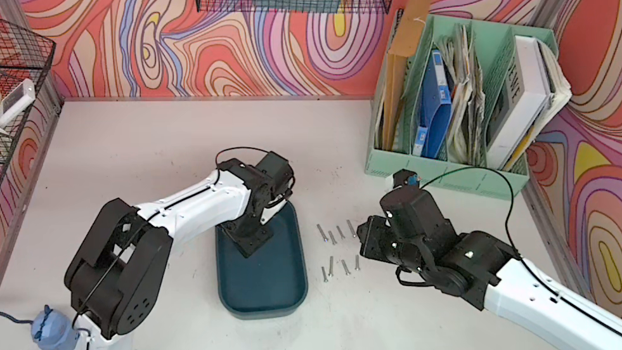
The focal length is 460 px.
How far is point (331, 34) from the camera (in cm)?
113.1
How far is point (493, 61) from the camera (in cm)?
106.5
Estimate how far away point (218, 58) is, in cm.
117.0
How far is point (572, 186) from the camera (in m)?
0.991
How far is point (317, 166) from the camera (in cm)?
109.1
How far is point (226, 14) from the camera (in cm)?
108.0
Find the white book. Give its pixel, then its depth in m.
(531, 89), 0.873 m
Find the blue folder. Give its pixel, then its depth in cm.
(438, 101), 91.9 cm
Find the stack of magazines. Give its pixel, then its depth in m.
(469, 145), 0.998 m
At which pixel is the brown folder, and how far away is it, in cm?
(411, 19), 89.4 cm
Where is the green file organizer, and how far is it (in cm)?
(432, 122), 95.6 cm
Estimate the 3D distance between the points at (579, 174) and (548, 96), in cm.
22.1
